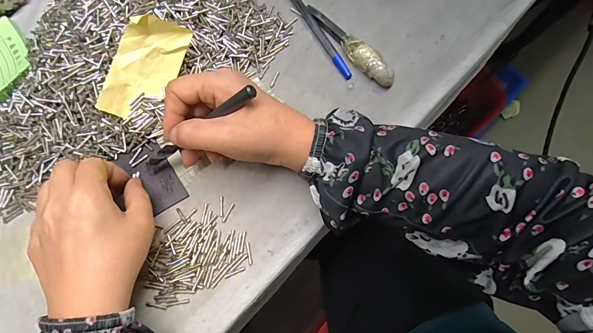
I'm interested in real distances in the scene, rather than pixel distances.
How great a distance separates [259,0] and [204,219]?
0.23 meters

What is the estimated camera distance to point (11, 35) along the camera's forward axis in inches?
12.26

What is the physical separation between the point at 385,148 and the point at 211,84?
12.9 centimetres

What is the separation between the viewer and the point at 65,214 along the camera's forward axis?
8.11 inches

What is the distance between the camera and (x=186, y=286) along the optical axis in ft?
0.83

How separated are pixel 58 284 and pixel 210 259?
0.330 ft

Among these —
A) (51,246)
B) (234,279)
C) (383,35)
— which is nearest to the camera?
(51,246)

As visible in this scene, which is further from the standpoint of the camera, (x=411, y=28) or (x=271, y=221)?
(x=411, y=28)

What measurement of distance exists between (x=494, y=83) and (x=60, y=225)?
3.385ft

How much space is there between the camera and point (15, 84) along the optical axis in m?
0.28

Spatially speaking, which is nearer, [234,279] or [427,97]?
[234,279]

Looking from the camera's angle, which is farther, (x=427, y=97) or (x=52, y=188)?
(x=427, y=97)

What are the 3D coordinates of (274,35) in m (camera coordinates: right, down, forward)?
(-0.022, -0.128, 0.312)

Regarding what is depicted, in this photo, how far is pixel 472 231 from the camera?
234mm

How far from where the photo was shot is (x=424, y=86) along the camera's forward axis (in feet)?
0.99

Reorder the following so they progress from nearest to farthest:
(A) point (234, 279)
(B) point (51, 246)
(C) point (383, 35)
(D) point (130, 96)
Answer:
(B) point (51, 246), (A) point (234, 279), (D) point (130, 96), (C) point (383, 35)

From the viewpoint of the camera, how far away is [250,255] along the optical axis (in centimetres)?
26.1

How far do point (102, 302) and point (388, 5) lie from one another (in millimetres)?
350

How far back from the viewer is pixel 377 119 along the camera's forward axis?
29.3 cm

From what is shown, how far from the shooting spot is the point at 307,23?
31.8 centimetres

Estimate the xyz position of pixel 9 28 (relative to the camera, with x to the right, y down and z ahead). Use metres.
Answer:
(-0.296, -0.142, 0.315)

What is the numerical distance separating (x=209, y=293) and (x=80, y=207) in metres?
0.11

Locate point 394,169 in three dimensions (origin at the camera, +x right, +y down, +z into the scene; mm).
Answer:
(67, 2, 227)
